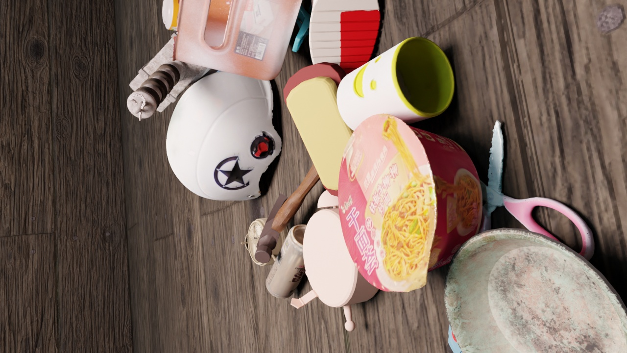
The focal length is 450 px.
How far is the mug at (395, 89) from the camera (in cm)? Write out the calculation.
Opposite edges: (337, 87), (454, 86)
Physical span across the line of sight ~ 12.8 cm
Span in pixels = sqrt((454 - 337)**2 + (87 - 86)**2) = 117 px
Distance from the camera = focal length * physical span / span in pixels = 450 * 12.8 / 117 = 49.2 cm
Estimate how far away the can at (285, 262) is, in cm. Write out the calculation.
Opposite edges: (305, 224), (272, 295)
Physical span across the line of sight ~ 12.7 cm
Span in pixels = sqrt((305 - 272)**2 + (295 - 224)**2) = 78 px
Distance from the camera = focal length * physical span / span in pixels = 450 * 12.7 / 78 = 73.3 cm
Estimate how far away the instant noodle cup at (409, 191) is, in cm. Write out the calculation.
Opposite edges: (393, 116), (393, 291)
Physical span across the line of sight ~ 18.4 cm
Span in pixels = 291 - 116 = 175 px
Distance from the camera = focal length * physical span / span in pixels = 450 * 18.4 / 175 = 47.3 cm
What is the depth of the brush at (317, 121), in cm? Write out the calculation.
Opposite edges: (317, 63), (332, 194)
Physical span across the line of sight ~ 16.5 cm
Span in pixels = sqrt((332 - 317)**2 + (194 - 63)**2) = 132 px
Distance from the camera = focal length * physical span / span in pixels = 450 * 16.5 / 132 = 56.2 cm
